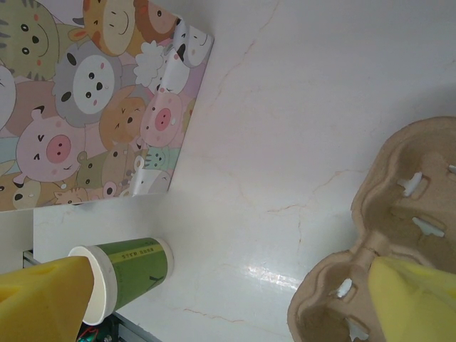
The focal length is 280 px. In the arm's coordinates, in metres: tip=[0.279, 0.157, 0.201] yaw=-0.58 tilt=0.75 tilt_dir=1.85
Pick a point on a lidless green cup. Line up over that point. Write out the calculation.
Lidless green cup: pixel (130, 267)
Going straight down, the gripper lands at: (352, 208)
Gap right in the image ≈ -0.223 m
Gap up in the image ≈ -0.080 m
Image right, in the arm's axes = (cos(yaw), sin(yaw)) = (cos(-0.58), sin(-0.58)) = (0.836, -0.548)
Image up, in the arm's axes = (-sin(yaw), cos(yaw)) = (0.548, 0.836)
Move = gap right * image right + gap up * image up = -0.223 * (0.836, -0.548) + (-0.080) * (0.548, 0.836) = (-0.230, 0.055) m
New position = tip + move = (0.279, 0.157) + (-0.230, 0.055) = (0.049, 0.212) m
Distance to move = sqrt((-0.230)^2 + 0.055^2) = 0.236 m
Lined up before the move (within 0.02 m)? 0.236 >= 0.02, so no
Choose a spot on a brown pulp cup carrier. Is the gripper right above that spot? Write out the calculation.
Brown pulp cup carrier: pixel (404, 203)
Going straight down, the gripper lands at: (352, 208)
Gap right in the image ≈ 0.040 m
Gap up in the image ≈ 0.008 m
Image right, in the arm's axes = (cos(yaw), sin(yaw)) = (cos(-0.58), sin(-0.58)) = (0.836, -0.548)
Image up, in the arm's axes = (-sin(yaw), cos(yaw)) = (0.548, 0.836)
Move = gap right * image right + gap up * image up = 0.040 * (0.836, -0.548) + 0.008 * (0.548, 0.836) = (0.038, -0.015) m
New position = tip + move = (0.279, 0.157) + (0.038, -0.015) = (0.317, 0.142) m
Distance to move = sqrt(0.038^2 + (-0.015)^2) = 0.041 m
Lined up (within 0.02 m)? 0.041 >= 0.02, so no
